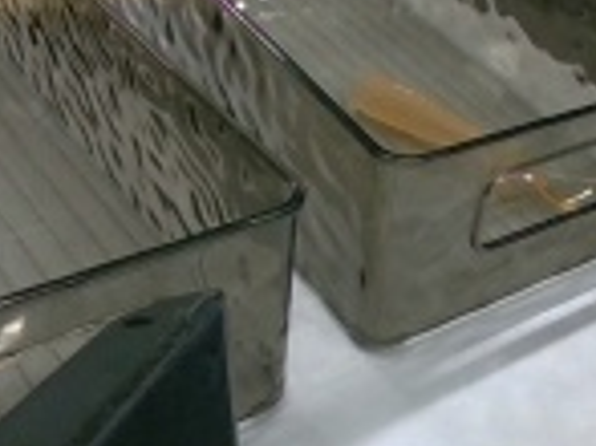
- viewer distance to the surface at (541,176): 354 millimeters
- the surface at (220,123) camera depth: 246 millimeters
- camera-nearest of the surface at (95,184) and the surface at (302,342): the surface at (302,342)
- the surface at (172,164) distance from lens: 285 millimeters
